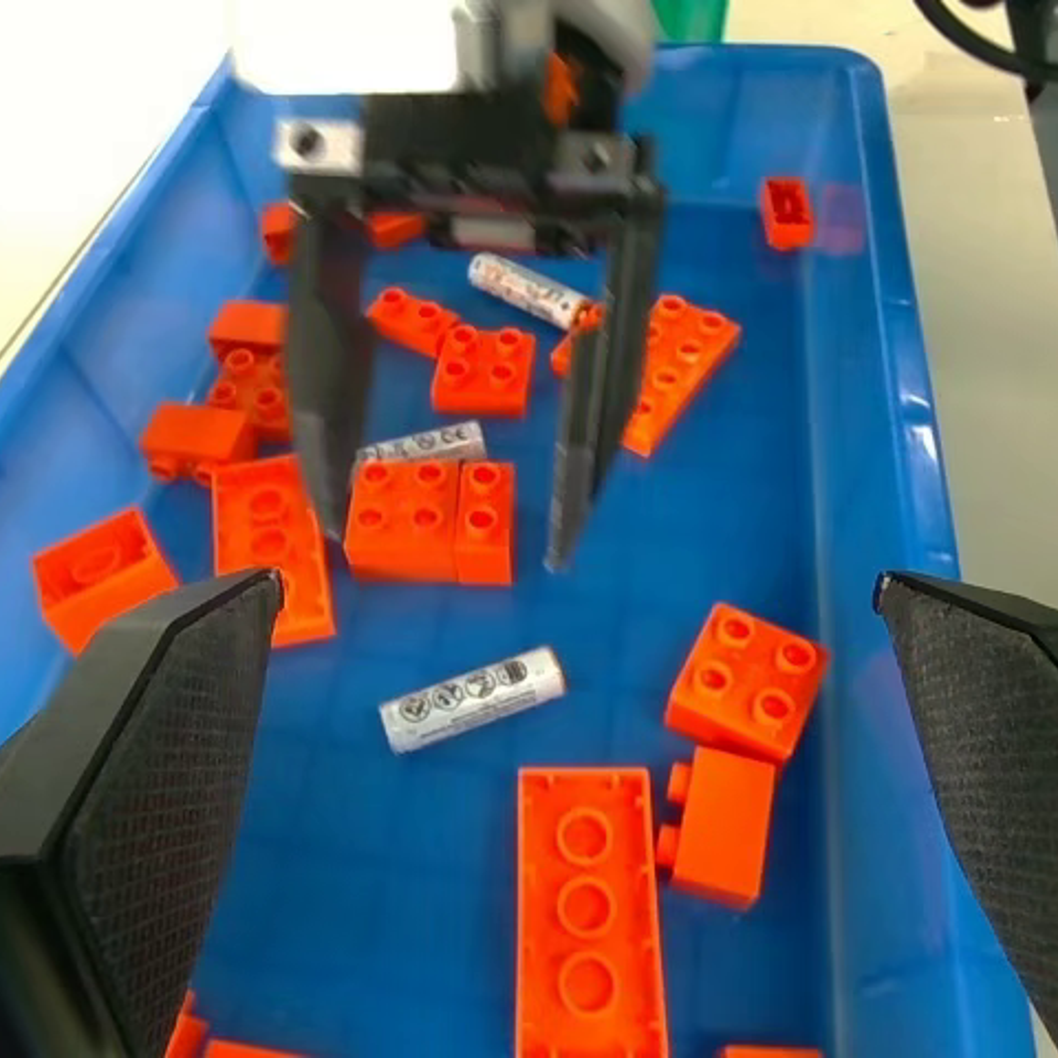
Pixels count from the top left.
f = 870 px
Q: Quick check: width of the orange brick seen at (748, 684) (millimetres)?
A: 29 millimeters.
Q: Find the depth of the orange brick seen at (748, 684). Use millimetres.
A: 198 millimeters.
